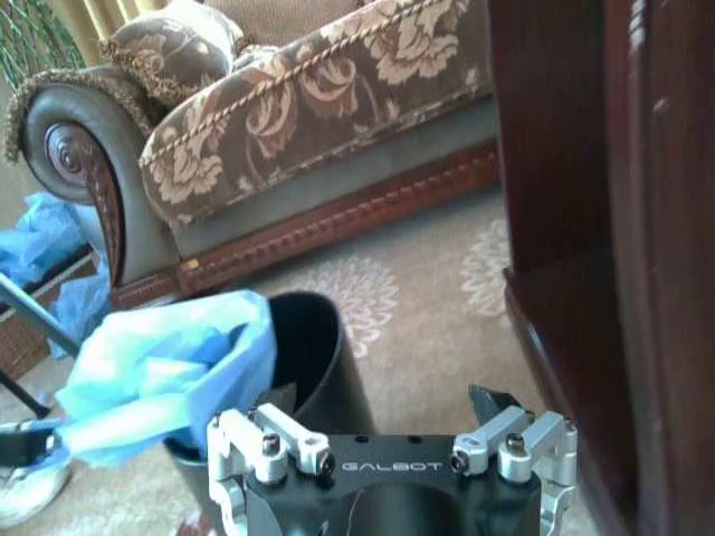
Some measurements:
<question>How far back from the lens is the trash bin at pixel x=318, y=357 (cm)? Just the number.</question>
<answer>52.6</answer>
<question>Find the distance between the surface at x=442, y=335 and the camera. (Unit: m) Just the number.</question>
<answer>0.751</answer>
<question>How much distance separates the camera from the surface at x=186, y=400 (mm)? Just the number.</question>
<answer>321</answer>
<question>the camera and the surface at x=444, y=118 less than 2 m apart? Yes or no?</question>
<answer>yes</answer>
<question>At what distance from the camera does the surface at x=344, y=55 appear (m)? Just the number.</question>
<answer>0.826</answer>
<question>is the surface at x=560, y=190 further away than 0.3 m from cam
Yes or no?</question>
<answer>yes</answer>
